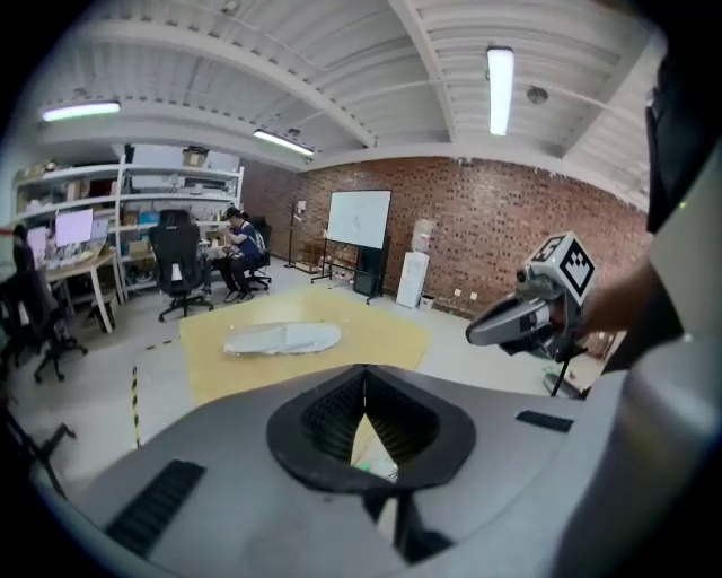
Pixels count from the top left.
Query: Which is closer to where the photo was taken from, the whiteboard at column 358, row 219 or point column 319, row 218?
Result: the whiteboard at column 358, row 219
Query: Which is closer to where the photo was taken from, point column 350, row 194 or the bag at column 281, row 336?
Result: the bag at column 281, row 336
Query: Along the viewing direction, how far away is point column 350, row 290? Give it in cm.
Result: 298.8cm
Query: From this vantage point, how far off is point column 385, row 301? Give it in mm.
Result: 2729mm
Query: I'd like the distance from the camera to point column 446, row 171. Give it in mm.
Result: 2181mm
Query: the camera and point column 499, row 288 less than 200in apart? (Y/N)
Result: Y
